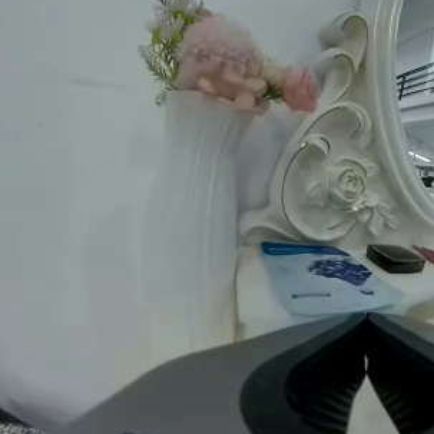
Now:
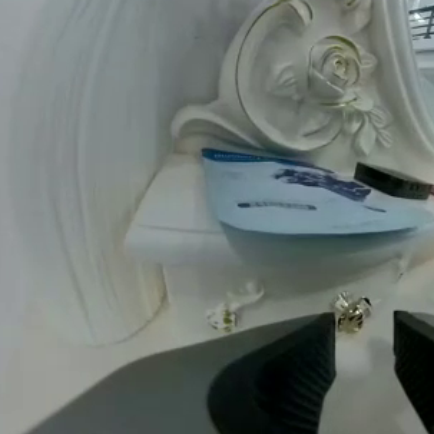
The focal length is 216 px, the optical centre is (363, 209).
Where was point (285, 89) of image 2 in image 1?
[315, 200]
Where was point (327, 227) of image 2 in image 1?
[334, 308]
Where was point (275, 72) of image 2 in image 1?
[307, 190]
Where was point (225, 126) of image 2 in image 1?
[276, 229]
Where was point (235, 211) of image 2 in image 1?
[285, 300]
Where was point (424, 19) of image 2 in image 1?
out of view
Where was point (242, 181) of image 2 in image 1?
[288, 274]
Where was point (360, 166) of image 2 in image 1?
[370, 248]
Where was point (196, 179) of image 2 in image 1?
[261, 273]
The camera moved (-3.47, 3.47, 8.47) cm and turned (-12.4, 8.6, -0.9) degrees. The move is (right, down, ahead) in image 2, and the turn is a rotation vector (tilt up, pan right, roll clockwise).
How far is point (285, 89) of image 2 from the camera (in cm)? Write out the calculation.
Match in image 1: (315, 200)
Lens distortion: too large to triangulate
Estimated depth ≈ 16.7 cm
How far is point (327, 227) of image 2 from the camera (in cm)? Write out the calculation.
Match in image 1: (334, 308)
Lens distortion: too large to triangulate
Estimated depth ≈ 8.3 cm
